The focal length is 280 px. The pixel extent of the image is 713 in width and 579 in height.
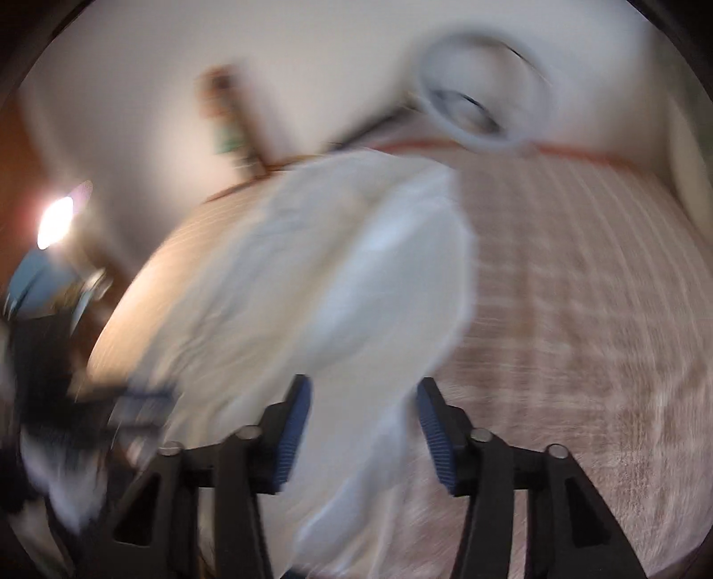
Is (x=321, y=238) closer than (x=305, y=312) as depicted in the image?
No

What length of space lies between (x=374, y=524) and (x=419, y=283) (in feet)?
0.593

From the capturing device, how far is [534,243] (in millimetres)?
217

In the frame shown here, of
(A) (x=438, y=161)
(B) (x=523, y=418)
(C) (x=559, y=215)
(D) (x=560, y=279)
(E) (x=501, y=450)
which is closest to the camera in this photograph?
(E) (x=501, y=450)

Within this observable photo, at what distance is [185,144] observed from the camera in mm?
584

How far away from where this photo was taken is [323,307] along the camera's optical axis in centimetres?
23.3

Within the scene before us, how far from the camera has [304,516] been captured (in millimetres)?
132

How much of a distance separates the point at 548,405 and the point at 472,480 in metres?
0.112

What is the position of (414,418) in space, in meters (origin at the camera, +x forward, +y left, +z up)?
(0.155, -0.034, -0.068)

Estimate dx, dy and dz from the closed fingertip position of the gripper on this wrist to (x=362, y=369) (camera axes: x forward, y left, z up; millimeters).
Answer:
(58, -1, -6)

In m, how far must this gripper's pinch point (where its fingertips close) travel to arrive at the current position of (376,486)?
0.069

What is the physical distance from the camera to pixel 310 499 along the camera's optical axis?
0.139m

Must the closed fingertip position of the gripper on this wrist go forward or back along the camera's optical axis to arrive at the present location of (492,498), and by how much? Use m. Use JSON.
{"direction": "back", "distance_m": 0.082}

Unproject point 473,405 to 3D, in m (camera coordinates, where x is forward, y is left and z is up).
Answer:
(0.149, -0.069, -0.060)

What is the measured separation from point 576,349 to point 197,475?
22.2 centimetres

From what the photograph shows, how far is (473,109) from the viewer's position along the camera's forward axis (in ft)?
1.203

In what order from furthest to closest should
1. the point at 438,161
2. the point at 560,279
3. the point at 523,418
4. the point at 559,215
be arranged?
the point at 438,161 → the point at 559,215 → the point at 560,279 → the point at 523,418

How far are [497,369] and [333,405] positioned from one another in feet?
0.368

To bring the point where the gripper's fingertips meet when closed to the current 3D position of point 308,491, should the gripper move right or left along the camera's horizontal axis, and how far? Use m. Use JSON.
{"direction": "left", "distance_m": 0.034}

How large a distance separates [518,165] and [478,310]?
295 mm

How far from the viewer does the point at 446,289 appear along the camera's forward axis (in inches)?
8.23

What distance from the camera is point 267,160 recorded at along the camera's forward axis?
1.853 feet

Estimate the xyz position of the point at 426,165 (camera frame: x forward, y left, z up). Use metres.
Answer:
(0.358, -0.099, 0.212)

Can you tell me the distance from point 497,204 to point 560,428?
0.243 m

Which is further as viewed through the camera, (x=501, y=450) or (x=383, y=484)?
(x=383, y=484)

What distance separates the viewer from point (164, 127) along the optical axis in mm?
532

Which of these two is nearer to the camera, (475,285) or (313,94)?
(475,285)
